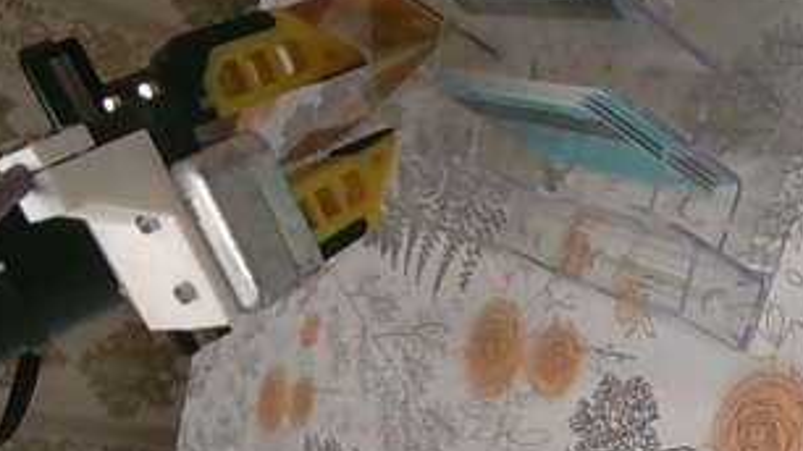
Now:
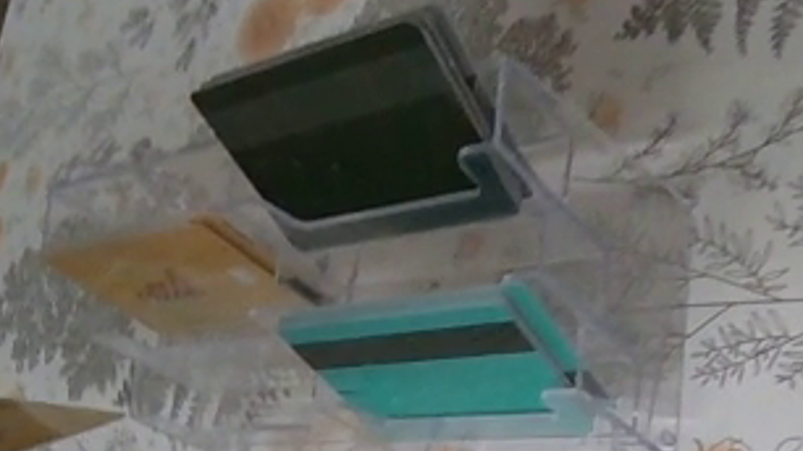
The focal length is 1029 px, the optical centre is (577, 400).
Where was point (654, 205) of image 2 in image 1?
out of view
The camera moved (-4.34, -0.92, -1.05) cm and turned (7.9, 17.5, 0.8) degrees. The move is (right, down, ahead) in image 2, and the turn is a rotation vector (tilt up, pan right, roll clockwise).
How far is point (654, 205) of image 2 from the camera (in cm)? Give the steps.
In image 1: out of view, so can't triangulate
Depth by eye ≈ 33.0 cm
